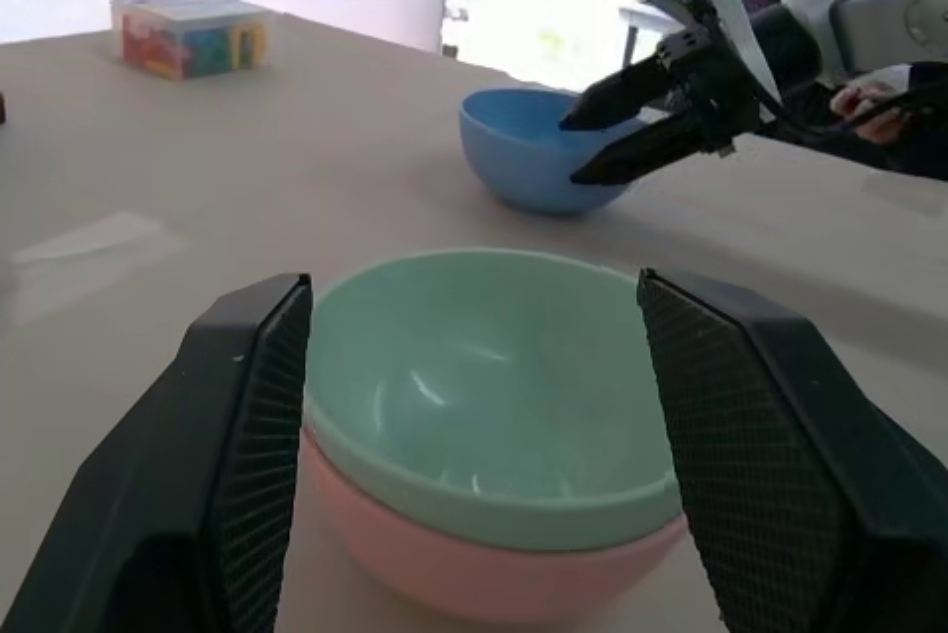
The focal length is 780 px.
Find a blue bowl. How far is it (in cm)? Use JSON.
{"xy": [518, 151], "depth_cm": 48.5}
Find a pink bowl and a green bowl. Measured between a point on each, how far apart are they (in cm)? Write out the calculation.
Pink bowl: at (461, 578), depth ≈ 19.0 cm
Green bowl: at (482, 389), depth ≈ 28.9 cm
Offset in the image plane ≈ 3.0 cm
Depth offset = 28.9 - 19.0 = 9.9 cm
Distance = √(offset in the image plane² + depth offset²) = √(3.0² + 9.9²) = 10.3 cm
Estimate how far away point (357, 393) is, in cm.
26.9
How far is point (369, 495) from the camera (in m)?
0.194
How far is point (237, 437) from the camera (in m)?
0.066
